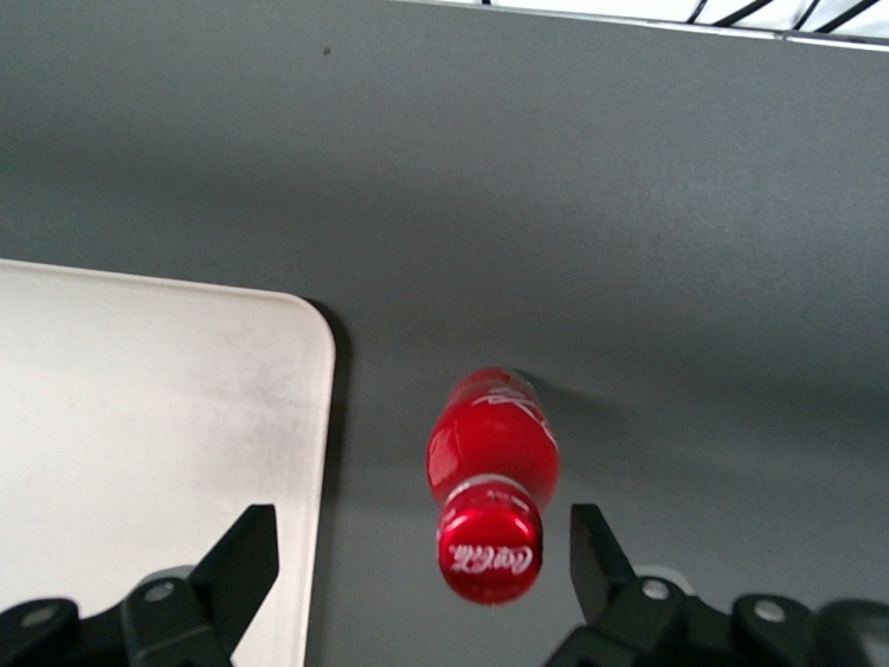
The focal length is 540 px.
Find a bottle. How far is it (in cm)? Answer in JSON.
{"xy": [492, 455], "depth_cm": 16.9}
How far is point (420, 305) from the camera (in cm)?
31.3
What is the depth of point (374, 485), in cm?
32.0
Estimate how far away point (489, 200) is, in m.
0.31
